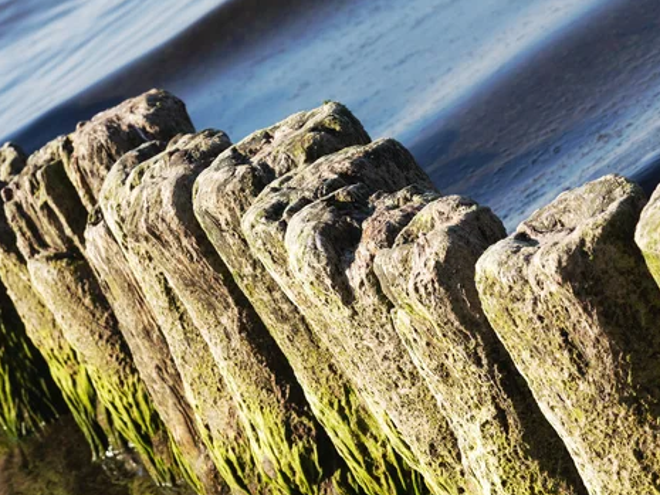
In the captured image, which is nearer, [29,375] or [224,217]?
[224,217]

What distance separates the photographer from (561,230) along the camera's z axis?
3256mm

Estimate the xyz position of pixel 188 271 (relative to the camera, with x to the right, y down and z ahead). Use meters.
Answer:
(-0.55, 0.09, 4.75)

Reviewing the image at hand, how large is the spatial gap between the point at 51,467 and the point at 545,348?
4656 millimetres

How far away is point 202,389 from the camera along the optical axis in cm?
530

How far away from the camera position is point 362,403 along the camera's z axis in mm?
4471

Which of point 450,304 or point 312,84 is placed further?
point 312,84

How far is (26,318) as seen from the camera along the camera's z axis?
6985mm

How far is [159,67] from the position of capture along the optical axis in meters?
14.2

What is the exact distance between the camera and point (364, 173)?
13.6 ft

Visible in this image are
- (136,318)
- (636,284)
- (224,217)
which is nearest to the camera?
(636,284)

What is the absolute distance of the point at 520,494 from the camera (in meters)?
3.71

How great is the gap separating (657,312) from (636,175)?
151 inches

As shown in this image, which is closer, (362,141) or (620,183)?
(620,183)

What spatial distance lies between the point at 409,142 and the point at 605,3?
2001 millimetres

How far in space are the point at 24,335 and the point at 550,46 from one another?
4562 millimetres

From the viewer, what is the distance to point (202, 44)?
14.2 m

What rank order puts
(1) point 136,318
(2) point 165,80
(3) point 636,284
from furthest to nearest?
(2) point 165,80, (1) point 136,318, (3) point 636,284

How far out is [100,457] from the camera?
699cm

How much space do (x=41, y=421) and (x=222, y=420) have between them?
274 cm

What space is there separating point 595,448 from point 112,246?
273 cm

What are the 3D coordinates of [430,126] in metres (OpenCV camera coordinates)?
(0.76, -0.91, 9.36)

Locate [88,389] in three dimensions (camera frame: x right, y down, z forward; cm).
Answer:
(-133, 78, 680)
